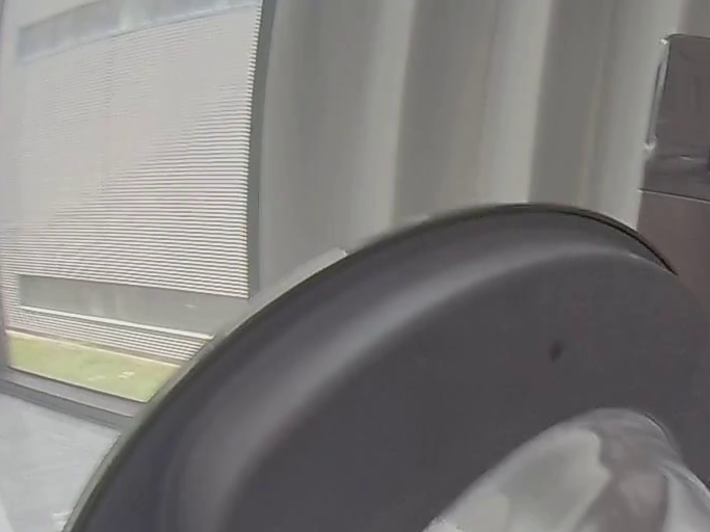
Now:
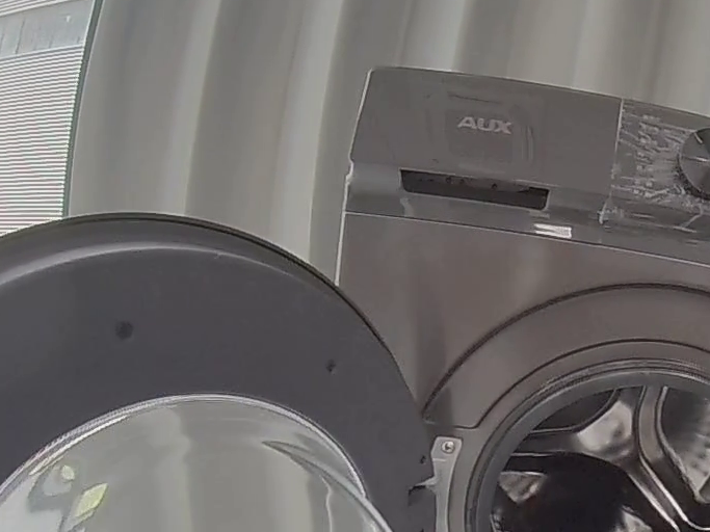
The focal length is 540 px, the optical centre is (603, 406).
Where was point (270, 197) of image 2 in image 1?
[477, 163]
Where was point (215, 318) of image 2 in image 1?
[614, 326]
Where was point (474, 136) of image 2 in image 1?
out of view
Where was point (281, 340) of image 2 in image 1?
[655, 345]
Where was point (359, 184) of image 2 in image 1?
[657, 161]
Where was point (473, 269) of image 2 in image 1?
out of view
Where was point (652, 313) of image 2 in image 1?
out of view
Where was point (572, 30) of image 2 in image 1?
out of view
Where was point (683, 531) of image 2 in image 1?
out of view
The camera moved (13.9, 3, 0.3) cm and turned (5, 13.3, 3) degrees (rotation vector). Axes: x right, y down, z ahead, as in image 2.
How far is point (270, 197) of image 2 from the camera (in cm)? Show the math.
In image 1: (477, 163)
Lens distortion: too large to triangulate
Estimated depth ~ 74.1 cm
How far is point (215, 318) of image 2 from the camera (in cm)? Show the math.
In image 1: (614, 326)
Lens distortion: too large to triangulate
Estimated depth ~ 22.8 cm
